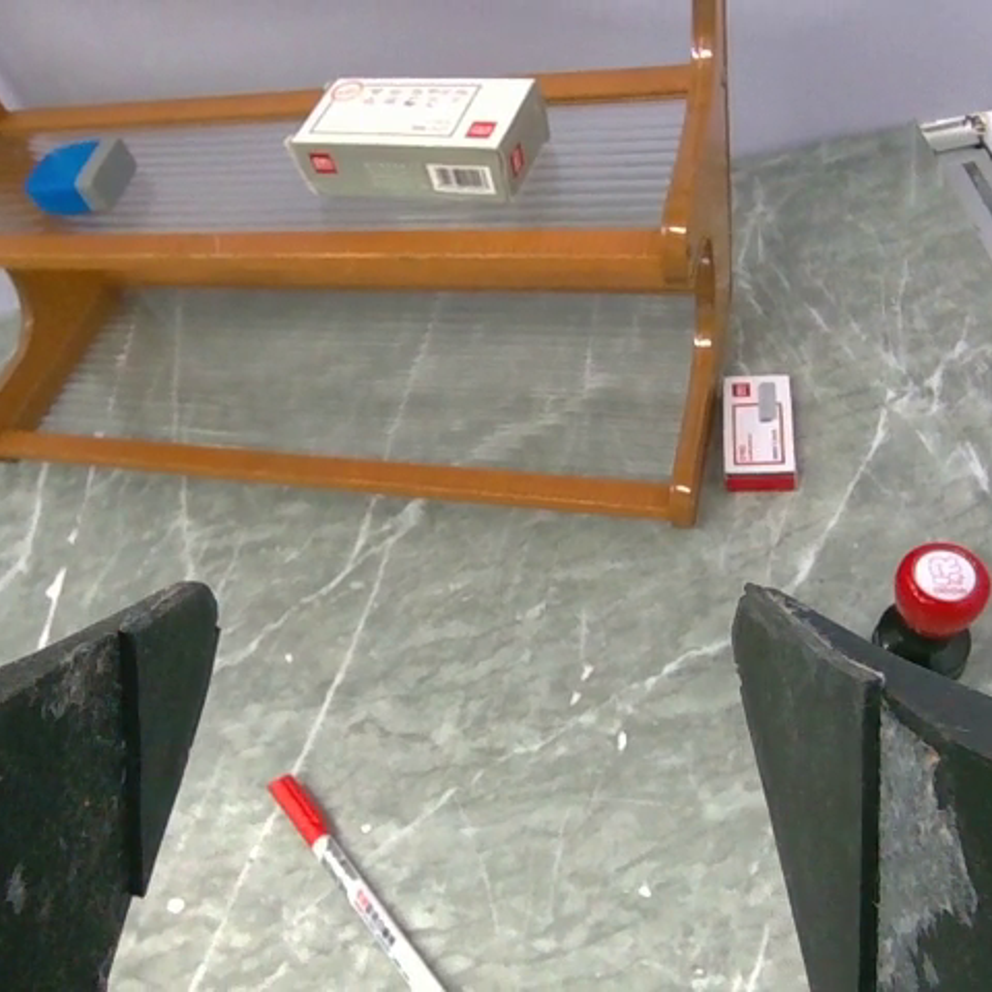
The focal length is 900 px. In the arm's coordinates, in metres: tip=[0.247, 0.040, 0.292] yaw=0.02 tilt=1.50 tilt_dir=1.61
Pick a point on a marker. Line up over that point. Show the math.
Marker: pixel (288, 790)
Going straight down, the gripper lands at: (635, 932)
Error right in the picture ≈ -0.163 m
Error up in the picture ≈ 0.066 m
Picture right, in the arm's axes = (cos(yaw), sin(yaw)) = (cos(0.02), sin(0.02)) = (1.000, 0.020)
Picture up, in the arm's axes = (-sin(yaw), cos(yaw)) = (-0.020, 1.000)
Move = error right · picture right + error up · picture up = -0.163 · (1.000, 0.020) + 0.066 · (-0.020, 1.000) = (-0.164, 0.063) m
Target = tip + move = (0.247, 0.040) + (-0.164, 0.063) = (0.083, 0.103) m
Distance to move = √((-0.164)² + 0.063²) = 0.176 m
Already lined up (within 0.02 m)? 0.176 ≥ 0.02, so no
